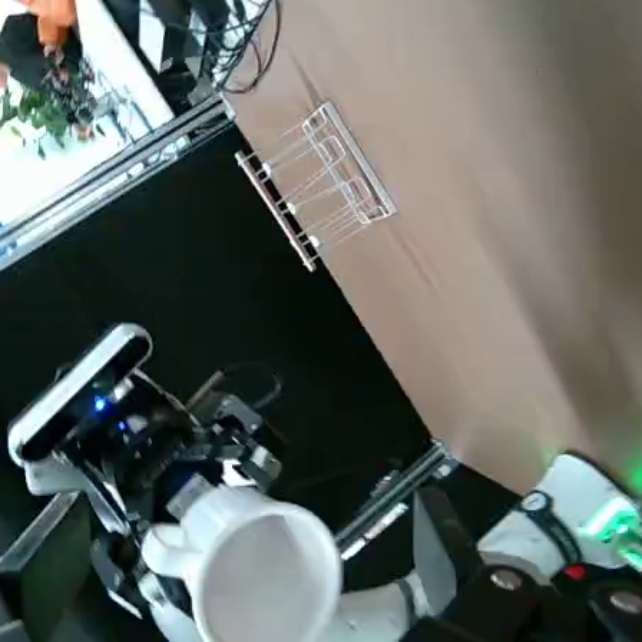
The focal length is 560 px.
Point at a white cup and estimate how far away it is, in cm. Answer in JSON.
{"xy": [257, 559], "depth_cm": 32.5}
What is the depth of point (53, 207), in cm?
132.9
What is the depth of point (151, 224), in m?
1.42
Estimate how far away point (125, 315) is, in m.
1.41
